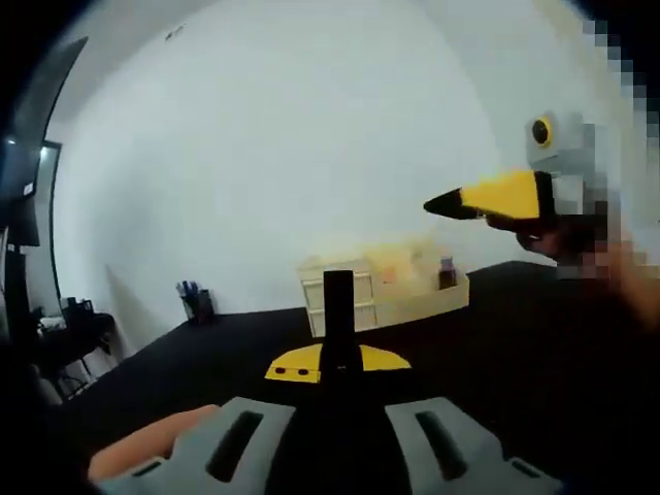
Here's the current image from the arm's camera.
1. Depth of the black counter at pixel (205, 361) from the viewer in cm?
33.5
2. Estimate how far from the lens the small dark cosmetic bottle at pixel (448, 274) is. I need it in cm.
42.7
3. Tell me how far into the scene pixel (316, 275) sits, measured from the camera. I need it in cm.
40.5
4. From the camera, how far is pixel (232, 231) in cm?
60.4
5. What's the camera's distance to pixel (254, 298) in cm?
62.6
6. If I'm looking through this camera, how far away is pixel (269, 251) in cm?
61.1
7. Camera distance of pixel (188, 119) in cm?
56.2
